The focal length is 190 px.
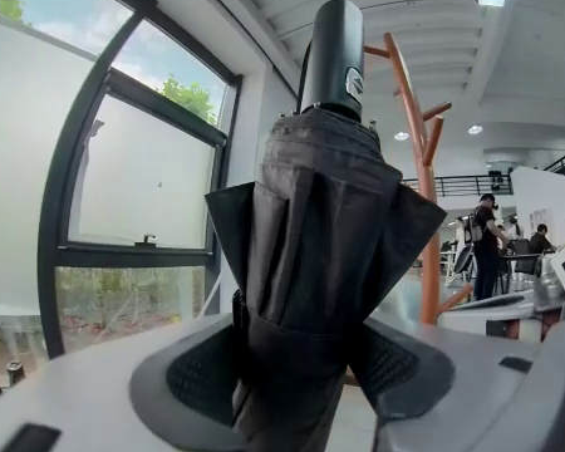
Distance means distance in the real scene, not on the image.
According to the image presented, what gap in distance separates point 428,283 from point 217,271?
1171 mm

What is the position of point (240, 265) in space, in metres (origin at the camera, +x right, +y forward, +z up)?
(-0.020, 0.089, -0.019)

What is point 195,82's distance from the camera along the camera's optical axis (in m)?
1.10

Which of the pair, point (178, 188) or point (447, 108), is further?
point (178, 188)

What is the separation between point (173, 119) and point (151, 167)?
0.32 meters

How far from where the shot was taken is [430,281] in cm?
27.2

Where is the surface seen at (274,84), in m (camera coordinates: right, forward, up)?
(-0.082, 1.399, 1.211)

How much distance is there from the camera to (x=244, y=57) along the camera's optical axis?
3.923ft

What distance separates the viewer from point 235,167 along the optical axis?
125.8cm

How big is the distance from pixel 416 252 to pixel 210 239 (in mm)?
1263

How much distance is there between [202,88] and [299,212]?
159.9 cm

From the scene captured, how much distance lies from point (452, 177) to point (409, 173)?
5.189 feet

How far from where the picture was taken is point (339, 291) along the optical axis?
0.08m

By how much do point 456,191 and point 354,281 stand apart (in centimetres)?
780.1

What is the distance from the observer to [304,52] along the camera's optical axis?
1.37m

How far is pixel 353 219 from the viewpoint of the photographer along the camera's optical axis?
0.230ft

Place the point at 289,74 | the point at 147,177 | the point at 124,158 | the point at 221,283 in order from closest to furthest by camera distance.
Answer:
the point at 124,158, the point at 147,177, the point at 221,283, the point at 289,74

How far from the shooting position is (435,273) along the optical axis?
27.1cm

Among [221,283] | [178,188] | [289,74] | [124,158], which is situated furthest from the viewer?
[289,74]

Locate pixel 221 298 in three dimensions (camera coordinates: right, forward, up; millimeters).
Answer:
(-406, 1193, -479)

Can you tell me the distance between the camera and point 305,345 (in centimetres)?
8.0

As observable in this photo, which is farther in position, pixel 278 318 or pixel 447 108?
pixel 447 108

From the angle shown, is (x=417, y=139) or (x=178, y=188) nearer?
(x=417, y=139)
